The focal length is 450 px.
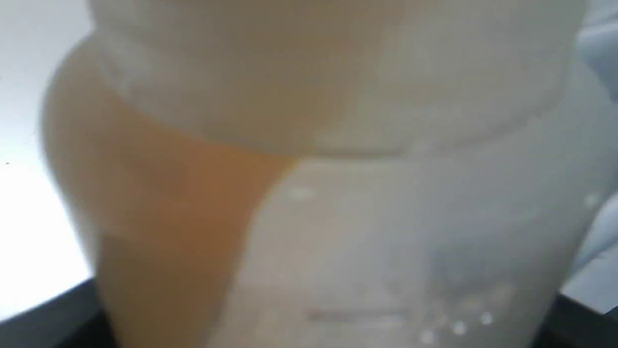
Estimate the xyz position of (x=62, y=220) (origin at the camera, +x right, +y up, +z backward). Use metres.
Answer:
(-0.209, -0.039, -0.383)

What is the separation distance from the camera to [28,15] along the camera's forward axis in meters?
0.248

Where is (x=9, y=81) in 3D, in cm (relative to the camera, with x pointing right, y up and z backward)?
(-17.7, 5.5, -26.4)

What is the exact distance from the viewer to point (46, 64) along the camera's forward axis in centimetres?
27.7

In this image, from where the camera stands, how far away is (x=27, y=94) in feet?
0.919

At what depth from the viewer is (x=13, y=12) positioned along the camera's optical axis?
24.1 centimetres

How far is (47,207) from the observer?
359mm

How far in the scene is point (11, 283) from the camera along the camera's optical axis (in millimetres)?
383

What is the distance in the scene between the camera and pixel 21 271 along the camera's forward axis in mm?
383

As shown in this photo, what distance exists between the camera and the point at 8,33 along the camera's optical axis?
0.808 ft

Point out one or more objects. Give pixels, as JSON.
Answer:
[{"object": "bottle", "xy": [309, 194]}]

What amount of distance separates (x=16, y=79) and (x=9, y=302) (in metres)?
0.226
